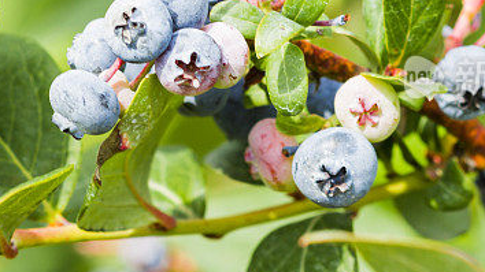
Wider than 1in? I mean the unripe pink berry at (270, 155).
No
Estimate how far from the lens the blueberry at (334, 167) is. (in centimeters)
About 25.7cm
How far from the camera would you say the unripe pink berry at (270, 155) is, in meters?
About 0.271m
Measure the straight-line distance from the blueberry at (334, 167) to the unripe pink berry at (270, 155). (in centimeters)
About 1.8cm
